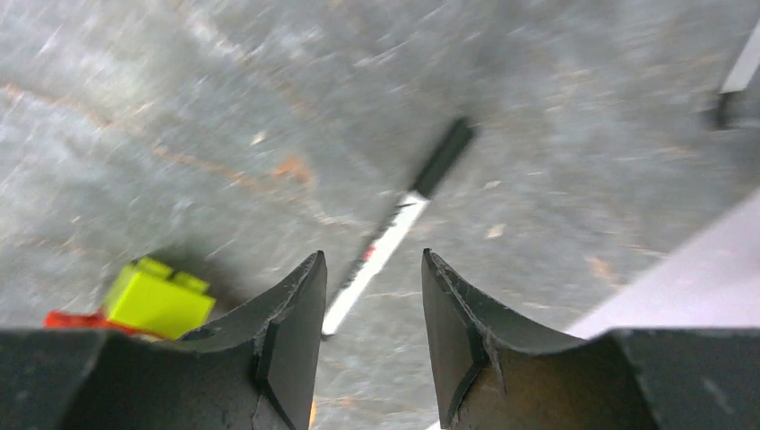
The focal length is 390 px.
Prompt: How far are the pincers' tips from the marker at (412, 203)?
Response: approx. 56mm

